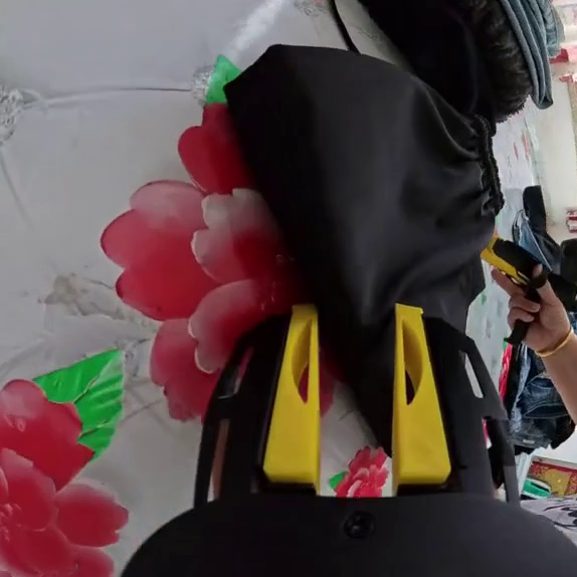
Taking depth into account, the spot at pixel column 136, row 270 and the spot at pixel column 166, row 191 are 42 millimeters apart.
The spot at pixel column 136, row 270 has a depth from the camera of 132 millimeters.
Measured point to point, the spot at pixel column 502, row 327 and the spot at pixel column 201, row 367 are 738 millimeters apart.
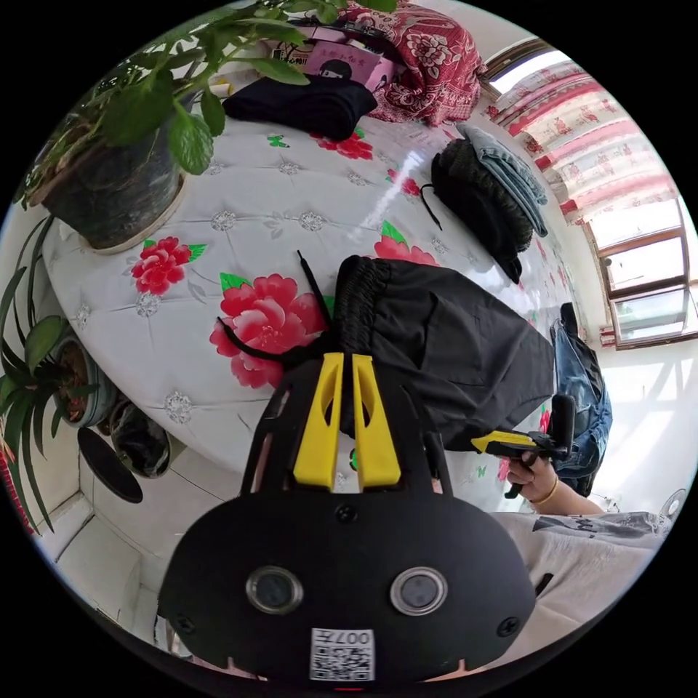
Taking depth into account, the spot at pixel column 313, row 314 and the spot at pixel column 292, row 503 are 230 millimeters apart.
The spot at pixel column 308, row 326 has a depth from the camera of 251 millimeters.
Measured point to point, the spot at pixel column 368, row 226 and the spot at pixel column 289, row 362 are 254 millimeters apart.
